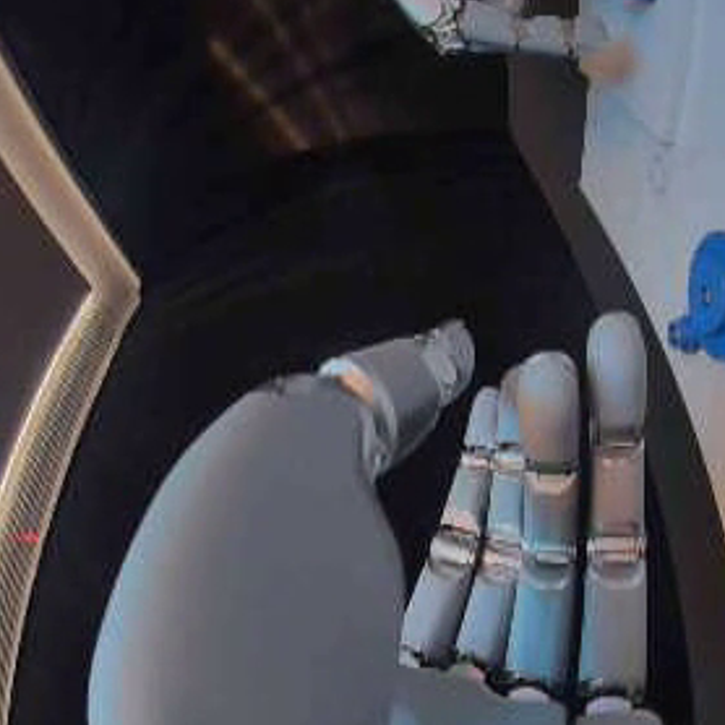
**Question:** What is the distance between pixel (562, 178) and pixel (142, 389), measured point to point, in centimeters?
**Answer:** about 129.6 centimeters

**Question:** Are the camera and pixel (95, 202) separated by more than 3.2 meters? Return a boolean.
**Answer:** false

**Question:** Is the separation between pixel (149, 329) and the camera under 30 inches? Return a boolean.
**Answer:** false

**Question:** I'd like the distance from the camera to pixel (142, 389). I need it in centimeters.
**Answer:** about 113.7 centimeters

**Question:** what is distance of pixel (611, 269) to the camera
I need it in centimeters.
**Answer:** about 32.2 centimeters

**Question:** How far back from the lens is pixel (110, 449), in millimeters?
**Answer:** about 1031 millimeters

